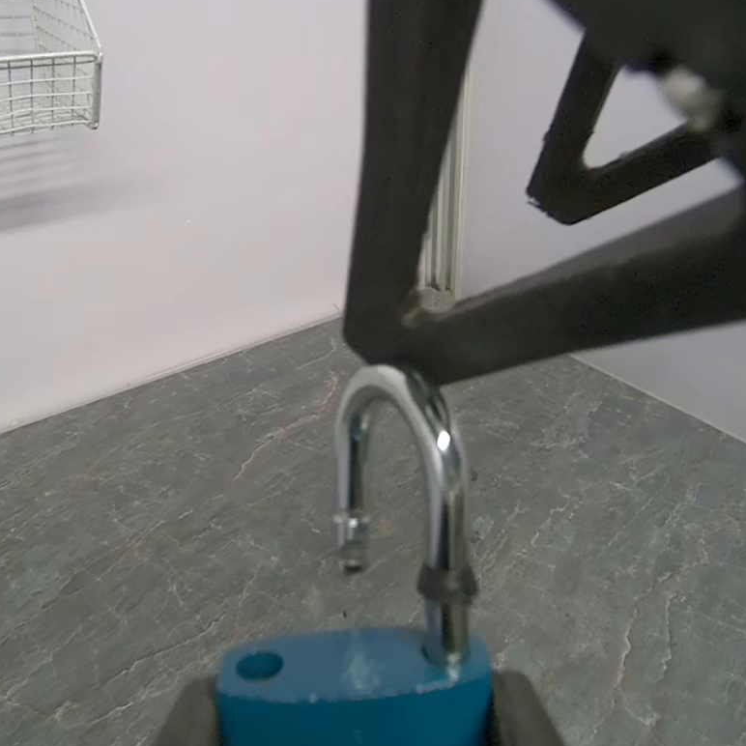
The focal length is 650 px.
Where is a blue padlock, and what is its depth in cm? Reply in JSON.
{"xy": [354, 713], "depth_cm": 8.2}
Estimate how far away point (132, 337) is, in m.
0.685
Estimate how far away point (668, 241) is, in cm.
6.6
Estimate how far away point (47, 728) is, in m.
0.359
